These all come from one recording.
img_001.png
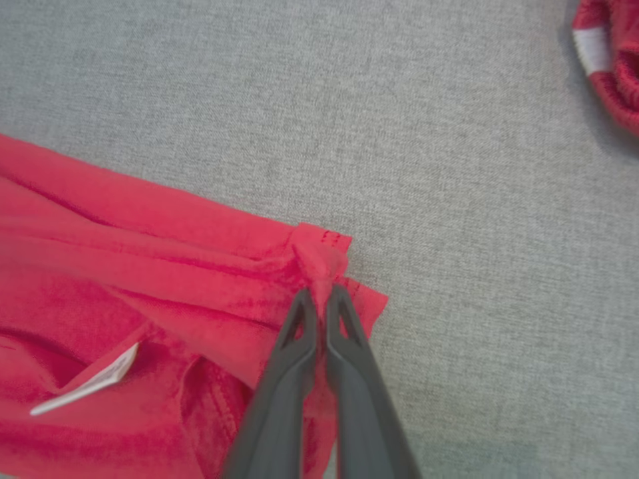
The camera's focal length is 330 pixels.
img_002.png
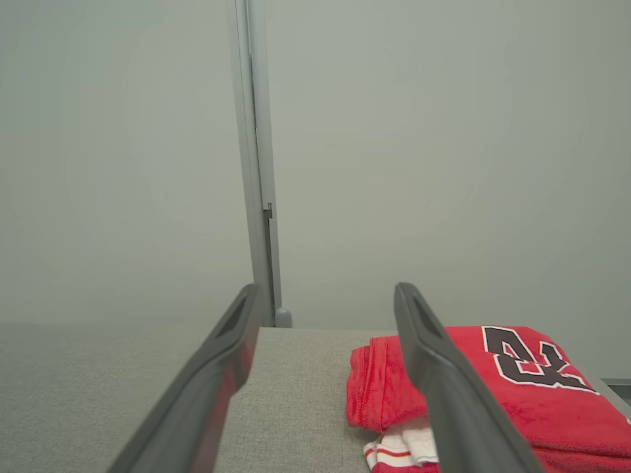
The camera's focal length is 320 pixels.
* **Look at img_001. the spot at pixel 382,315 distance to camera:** 12.4 cm.
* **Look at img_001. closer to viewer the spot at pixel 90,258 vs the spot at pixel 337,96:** The spot at pixel 90,258.
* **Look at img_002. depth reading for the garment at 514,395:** 23.5 cm.
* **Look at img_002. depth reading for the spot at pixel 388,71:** 64.2 cm.
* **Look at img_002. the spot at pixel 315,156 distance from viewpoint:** 70.0 cm.
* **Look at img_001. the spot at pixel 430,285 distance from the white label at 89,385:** 13.1 cm.
